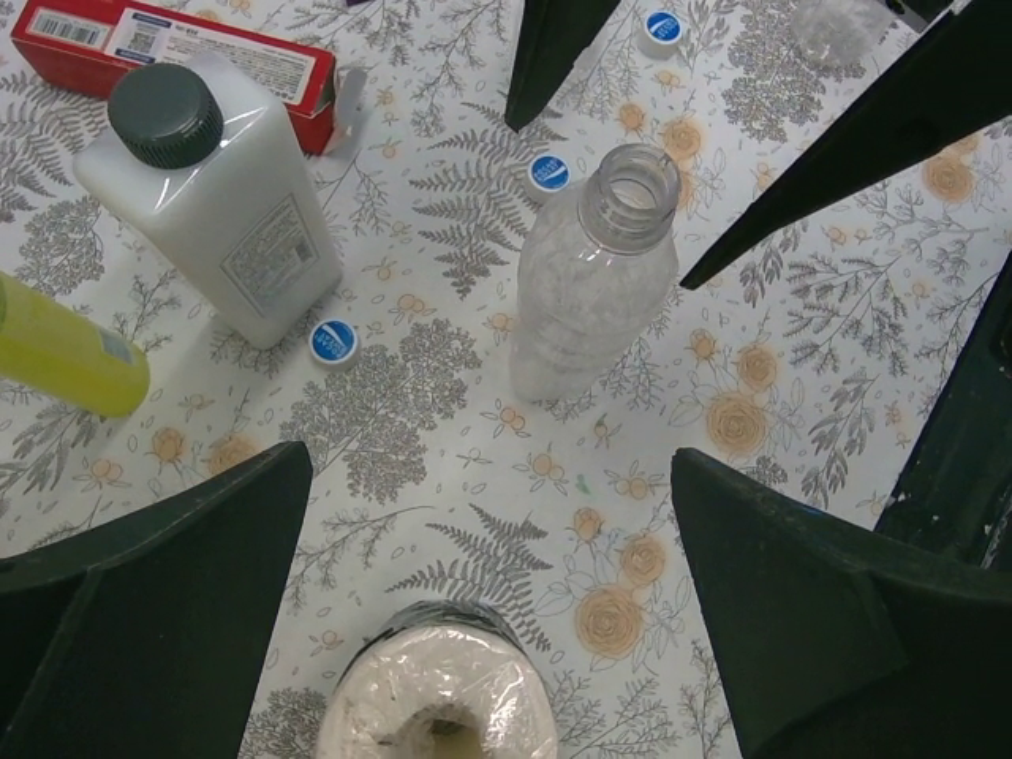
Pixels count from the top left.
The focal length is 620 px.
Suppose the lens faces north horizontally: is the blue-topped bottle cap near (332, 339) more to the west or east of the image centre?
west

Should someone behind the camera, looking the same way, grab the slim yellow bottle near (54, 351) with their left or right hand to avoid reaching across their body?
left

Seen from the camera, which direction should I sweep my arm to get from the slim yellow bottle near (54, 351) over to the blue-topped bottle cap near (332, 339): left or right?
right

